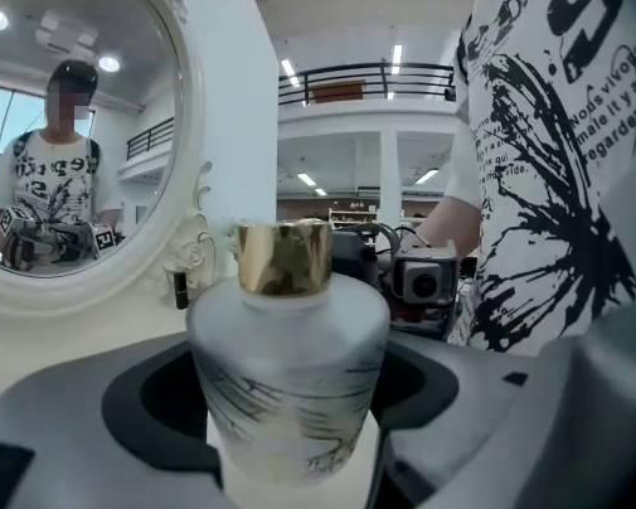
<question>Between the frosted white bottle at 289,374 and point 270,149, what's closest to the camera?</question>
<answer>The frosted white bottle at 289,374.</answer>
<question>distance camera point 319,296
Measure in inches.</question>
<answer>3.1 in.</answer>
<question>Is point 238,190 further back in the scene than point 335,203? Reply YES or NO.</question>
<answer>NO.</answer>
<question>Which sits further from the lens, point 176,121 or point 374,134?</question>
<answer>Point 374,134.</answer>
